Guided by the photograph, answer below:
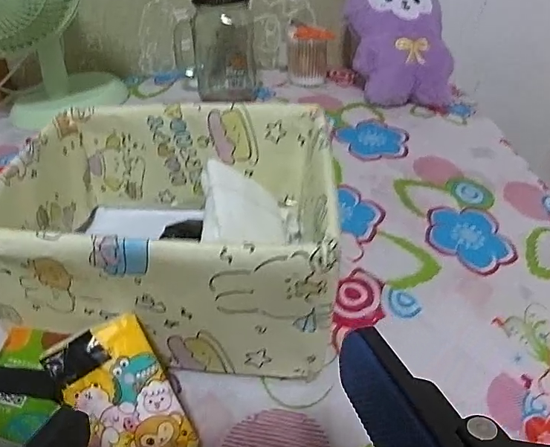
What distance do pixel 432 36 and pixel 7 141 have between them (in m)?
0.56

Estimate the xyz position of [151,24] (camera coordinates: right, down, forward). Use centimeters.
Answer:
(-17.5, -29.9, 62.3)

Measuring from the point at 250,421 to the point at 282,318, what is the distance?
6.1cm

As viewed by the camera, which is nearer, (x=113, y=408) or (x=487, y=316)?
(x=113, y=408)

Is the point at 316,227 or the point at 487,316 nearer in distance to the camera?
the point at 316,227

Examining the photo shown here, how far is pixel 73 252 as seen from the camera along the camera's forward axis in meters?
0.19

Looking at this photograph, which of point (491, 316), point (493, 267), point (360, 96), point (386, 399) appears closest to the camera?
point (386, 399)

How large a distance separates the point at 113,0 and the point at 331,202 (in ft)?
1.84

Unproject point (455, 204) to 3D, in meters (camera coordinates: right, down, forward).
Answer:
(0.163, -0.014, 0.386)

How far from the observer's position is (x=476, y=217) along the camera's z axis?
37.2 cm

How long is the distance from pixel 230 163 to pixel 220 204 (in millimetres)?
65

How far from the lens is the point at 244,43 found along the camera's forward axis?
0.52 metres

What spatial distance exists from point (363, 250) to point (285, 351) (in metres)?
0.13

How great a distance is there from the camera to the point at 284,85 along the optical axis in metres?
0.61

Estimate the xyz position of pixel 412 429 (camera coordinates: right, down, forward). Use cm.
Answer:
(3.0, 4.1, 8.4)

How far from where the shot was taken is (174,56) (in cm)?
65.6

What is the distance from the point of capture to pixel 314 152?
0.929 ft

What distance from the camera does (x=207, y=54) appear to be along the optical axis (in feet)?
1.70

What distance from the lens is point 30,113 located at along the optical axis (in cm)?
52.4

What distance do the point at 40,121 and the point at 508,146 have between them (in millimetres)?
576

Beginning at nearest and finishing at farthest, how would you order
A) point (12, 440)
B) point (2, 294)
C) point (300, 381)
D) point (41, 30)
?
point (12, 440)
point (2, 294)
point (300, 381)
point (41, 30)

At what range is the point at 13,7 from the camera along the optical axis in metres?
0.39

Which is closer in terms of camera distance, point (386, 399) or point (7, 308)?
point (386, 399)
